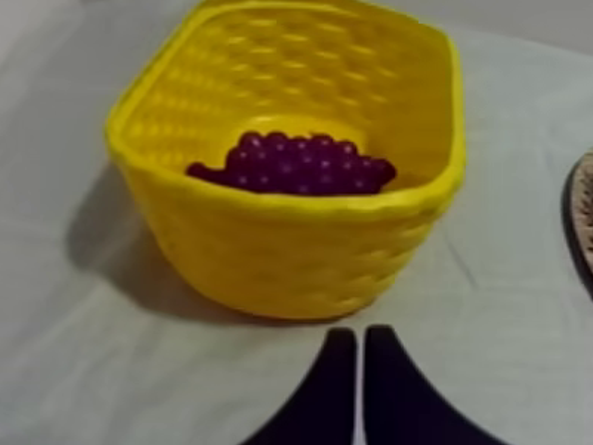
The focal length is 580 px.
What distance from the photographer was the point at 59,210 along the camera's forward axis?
40.4 centimetres

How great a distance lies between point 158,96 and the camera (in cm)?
35.6

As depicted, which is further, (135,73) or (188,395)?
(135,73)

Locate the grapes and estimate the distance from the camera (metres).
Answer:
(292,163), 0.375 metres

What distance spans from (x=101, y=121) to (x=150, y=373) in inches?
10.16

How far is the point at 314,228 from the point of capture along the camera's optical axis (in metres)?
0.261

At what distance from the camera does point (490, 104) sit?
1.714 feet

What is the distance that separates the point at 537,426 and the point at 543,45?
50.4 cm

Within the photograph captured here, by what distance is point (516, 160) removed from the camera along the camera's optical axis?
0.460 meters

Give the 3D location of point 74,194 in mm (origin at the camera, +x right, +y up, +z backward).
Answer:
(-171, 21, -416)

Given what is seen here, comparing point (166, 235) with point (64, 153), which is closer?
point (166, 235)

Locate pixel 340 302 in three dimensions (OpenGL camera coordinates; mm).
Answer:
(25, -45, -319)

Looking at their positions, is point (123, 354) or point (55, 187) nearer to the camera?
point (123, 354)

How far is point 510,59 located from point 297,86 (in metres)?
0.280

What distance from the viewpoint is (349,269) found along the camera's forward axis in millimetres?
292

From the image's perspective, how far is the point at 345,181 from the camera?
37.4cm

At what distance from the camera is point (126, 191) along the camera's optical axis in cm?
41.9

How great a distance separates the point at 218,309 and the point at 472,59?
41.5 centimetres
